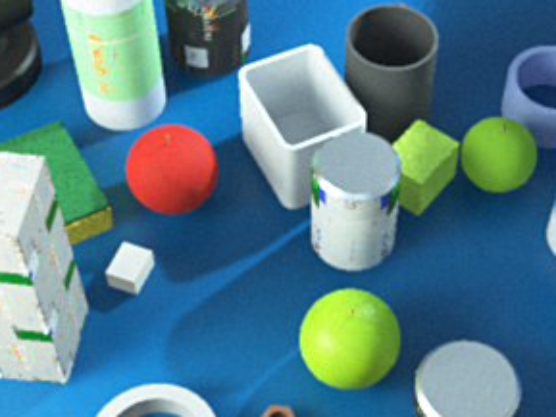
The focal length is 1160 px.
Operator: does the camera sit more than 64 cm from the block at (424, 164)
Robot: Yes.
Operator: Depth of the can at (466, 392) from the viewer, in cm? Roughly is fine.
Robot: 91 cm.
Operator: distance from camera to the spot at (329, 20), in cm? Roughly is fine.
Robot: 121 cm.
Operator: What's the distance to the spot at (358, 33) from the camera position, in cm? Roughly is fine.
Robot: 107 cm.
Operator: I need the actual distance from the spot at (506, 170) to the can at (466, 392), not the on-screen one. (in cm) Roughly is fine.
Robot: 22 cm.
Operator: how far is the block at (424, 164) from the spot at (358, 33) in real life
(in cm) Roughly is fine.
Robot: 14 cm.
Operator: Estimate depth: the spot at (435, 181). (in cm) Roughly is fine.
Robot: 104 cm.
